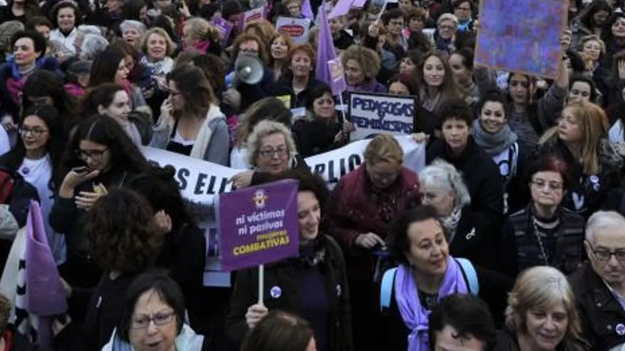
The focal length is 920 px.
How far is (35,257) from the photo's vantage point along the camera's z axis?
148 inches

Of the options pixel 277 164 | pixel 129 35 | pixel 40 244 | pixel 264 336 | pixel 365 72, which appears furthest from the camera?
pixel 129 35

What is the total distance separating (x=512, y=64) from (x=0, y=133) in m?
3.38

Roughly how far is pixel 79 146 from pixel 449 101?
1990mm

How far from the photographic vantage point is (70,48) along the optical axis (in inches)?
298

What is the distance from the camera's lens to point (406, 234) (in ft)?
12.0

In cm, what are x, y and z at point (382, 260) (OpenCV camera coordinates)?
(30, 36, 402)

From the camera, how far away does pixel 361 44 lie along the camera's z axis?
8.39m

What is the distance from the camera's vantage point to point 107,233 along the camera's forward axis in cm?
361

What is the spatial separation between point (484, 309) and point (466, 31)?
19.6ft

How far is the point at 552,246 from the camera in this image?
417cm

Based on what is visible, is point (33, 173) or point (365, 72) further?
point (365, 72)

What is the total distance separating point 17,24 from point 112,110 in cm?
302

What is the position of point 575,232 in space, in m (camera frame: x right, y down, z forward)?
(1.18, 0.25, 4.15)

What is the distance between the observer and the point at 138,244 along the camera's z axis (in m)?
3.62

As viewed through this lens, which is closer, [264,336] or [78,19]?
[264,336]

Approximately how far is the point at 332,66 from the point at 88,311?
310 cm

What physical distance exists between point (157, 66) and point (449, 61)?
218cm

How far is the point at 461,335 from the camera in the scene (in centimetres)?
295

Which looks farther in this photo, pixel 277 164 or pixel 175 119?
pixel 175 119

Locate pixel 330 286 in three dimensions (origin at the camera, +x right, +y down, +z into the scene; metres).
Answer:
(0.08, 0.45, 3.81)

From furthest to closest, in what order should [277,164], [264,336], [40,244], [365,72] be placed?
[365,72] > [277,164] > [40,244] > [264,336]

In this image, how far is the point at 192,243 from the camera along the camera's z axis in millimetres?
4060
